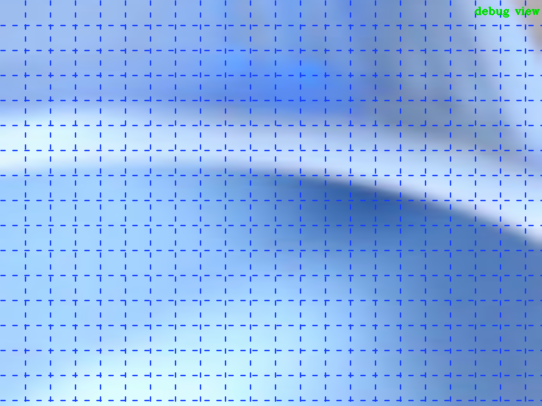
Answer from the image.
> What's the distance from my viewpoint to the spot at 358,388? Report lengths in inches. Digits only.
4.3
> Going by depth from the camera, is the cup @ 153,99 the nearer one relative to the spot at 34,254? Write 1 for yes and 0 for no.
1
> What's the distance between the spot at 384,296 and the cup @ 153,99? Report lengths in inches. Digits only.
2.6
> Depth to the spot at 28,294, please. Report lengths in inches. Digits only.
4.4
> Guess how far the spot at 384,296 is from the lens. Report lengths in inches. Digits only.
4.4
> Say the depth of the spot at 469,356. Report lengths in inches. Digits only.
4.0
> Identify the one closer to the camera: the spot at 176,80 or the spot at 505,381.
spot at 176,80
